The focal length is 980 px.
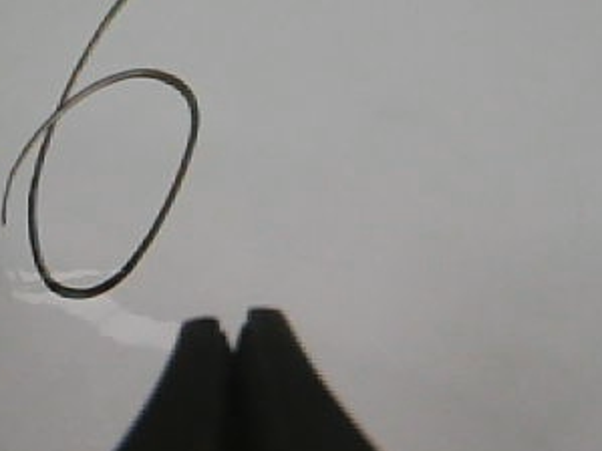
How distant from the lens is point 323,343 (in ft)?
0.86

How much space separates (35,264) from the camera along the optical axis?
308mm

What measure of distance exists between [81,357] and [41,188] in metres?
0.06

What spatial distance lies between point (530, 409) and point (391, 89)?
0.293ft

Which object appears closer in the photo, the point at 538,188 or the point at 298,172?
the point at 538,188

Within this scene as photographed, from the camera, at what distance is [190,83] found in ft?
0.98

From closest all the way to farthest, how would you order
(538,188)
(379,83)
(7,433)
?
1. (538,188)
2. (379,83)
3. (7,433)

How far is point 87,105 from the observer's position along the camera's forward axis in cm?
31.4

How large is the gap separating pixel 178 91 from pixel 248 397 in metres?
0.21

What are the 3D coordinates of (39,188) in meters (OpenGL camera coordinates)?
(-0.085, 0.012, -0.314)

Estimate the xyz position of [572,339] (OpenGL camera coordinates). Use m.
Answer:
(0.063, -0.026, -0.240)

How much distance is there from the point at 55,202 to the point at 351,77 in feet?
0.34

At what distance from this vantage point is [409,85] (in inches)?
10.55

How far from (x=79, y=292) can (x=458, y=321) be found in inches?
4.55

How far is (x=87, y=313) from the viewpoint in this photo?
29.6 centimetres

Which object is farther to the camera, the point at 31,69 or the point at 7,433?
the point at 31,69

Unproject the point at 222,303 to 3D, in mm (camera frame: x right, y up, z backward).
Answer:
(-22, -21, -278)

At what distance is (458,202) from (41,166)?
0.455ft

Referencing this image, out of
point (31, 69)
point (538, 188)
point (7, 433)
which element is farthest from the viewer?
point (31, 69)

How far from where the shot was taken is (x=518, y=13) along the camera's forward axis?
0.26m

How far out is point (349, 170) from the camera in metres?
0.27

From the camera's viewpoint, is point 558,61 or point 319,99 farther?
point 319,99

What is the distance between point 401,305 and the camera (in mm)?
257
